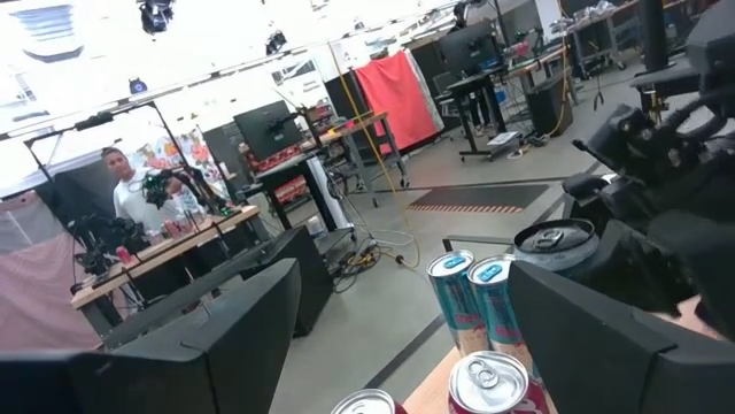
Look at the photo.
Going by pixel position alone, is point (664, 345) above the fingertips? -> No.
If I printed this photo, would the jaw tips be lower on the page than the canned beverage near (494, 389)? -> No.
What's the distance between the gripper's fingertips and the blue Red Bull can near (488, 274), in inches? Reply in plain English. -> The separation between the fingertips and the blue Red Bull can near (488, 274) measures 10.3 inches.
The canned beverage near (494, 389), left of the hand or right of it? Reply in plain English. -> The side of the gripper that the canned beverage near (494, 389) is on is the right.
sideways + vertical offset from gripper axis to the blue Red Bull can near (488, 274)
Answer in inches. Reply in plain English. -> The in-plane displacement from the gripper axis to the blue Red Bull can near (488, 274) amounts to 3.9 inches right and 4.7 inches down.
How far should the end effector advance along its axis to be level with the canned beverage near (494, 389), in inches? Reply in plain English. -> Looking down the gripper's axis, the fingertips are behind the canned beverage near (494, 389) by 3.6 inches.
